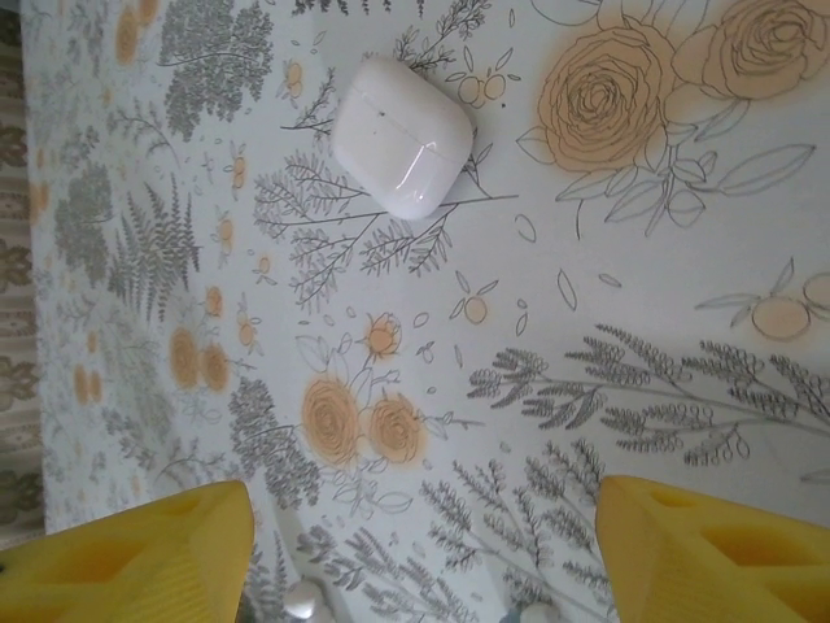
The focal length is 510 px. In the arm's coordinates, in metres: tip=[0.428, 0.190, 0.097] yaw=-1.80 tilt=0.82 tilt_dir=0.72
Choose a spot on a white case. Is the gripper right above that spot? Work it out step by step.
White case: pixel (402, 136)
Where the gripper would land: (596, 424)
Error right in the image: about -0.054 m
Error up in the image: about 0.095 m
Image right, in the arm's axes = (cos(yaw), sin(yaw)) = (cos(-1.80), sin(-1.80)) = (-0.227, -0.974)
Image up, in the arm's axes = (-sin(yaw), cos(yaw)) = (0.974, -0.227)
Move = error right * image right + error up * image up = -0.054 * (-0.227, -0.974) + 0.095 * (0.974, -0.227) = (0.105, 0.031) m
Target = tip + move = (0.428, 0.190) + (0.105, 0.031) = (0.533, 0.221) m
Length of the move = sqrt(0.105^2 + 0.031^2) = 0.109 m
Lined up (within 0.02 m)? 0.109 >= 0.02, so no
